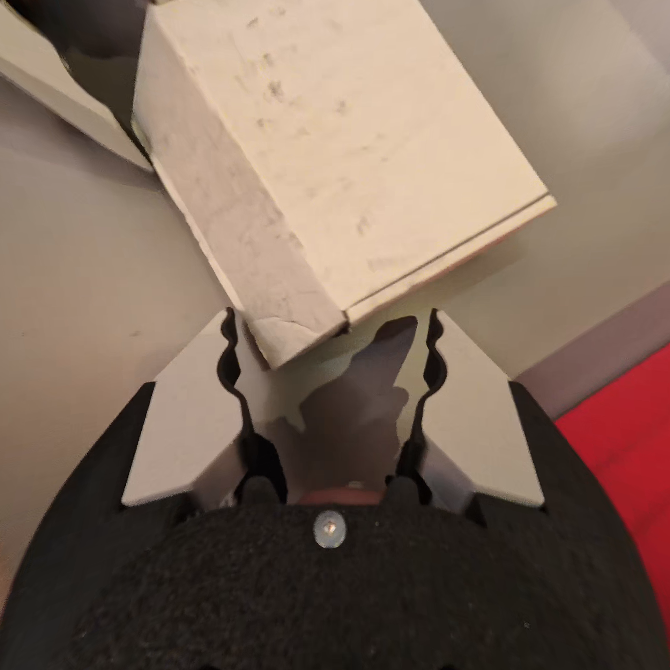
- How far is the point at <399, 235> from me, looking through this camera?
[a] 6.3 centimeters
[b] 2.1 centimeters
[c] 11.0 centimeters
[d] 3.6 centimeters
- c
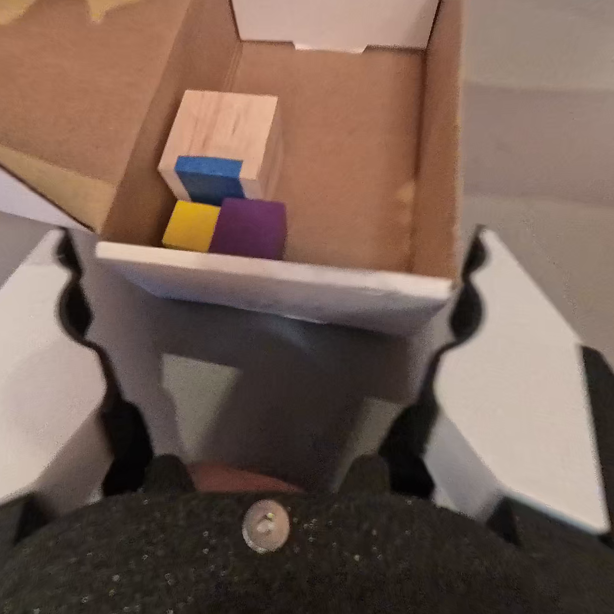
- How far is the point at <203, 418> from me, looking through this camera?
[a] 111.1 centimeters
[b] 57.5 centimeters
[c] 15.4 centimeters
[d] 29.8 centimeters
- c
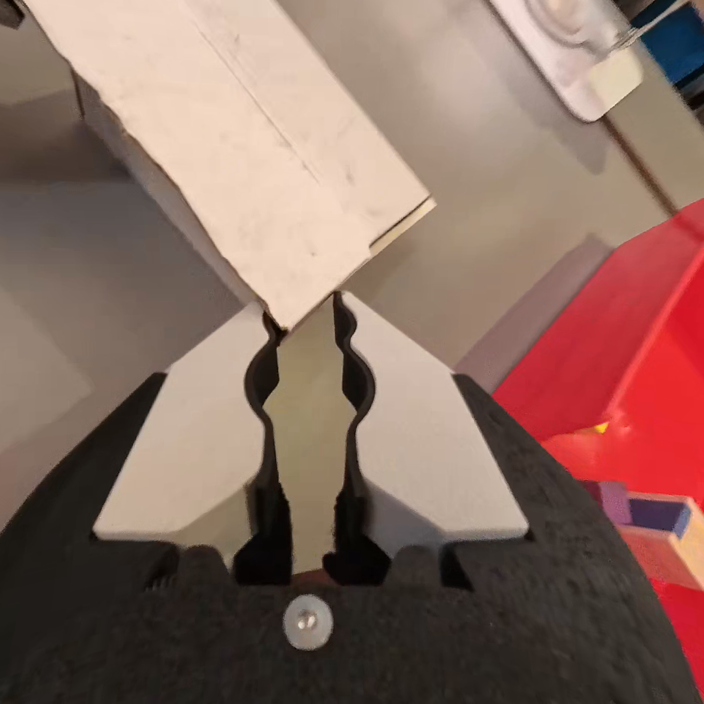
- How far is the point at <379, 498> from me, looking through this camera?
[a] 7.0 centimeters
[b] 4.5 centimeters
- a
